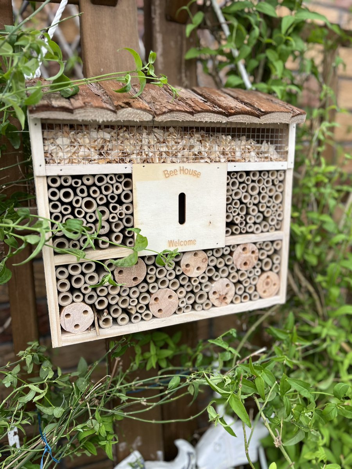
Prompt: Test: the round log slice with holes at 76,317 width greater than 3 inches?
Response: no

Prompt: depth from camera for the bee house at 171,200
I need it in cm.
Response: about 60 centimetres

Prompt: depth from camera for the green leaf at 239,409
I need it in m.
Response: about 0.55 metres

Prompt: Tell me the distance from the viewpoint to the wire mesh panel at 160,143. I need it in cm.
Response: about 59 centimetres

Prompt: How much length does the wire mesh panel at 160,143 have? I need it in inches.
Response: about 11 inches

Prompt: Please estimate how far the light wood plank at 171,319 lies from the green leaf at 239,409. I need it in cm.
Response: about 13 centimetres

